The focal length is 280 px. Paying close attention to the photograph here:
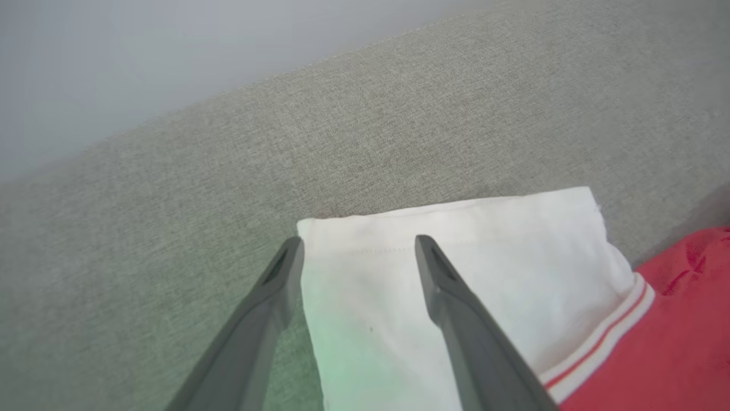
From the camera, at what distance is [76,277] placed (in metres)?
0.141

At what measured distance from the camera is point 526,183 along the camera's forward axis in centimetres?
16.5

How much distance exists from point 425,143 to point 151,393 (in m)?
0.190

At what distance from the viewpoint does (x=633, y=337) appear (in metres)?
0.132

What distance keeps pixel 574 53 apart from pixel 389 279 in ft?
0.742

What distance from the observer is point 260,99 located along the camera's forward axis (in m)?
0.180

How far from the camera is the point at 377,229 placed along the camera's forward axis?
14.9 centimetres

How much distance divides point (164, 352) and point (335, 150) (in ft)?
0.439

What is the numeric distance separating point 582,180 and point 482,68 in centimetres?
10.0

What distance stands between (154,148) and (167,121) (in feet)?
0.064

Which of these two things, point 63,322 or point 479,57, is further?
point 479,57

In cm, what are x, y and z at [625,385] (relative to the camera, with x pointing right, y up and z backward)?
(12.5, -8.9, -12.5)

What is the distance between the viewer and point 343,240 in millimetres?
146

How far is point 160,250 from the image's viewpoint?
0.147 m

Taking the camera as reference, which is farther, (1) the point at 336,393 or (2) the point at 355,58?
(2) the point at 355,58

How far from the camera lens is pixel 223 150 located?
6.59 inches

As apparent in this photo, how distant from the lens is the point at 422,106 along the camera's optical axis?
183 mm

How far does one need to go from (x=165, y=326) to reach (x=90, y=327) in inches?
1.51

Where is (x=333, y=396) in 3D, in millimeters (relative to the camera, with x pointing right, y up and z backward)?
(-13, -90, -126)

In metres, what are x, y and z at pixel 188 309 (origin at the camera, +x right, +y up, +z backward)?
(-0.086, -0.055, -0.137)
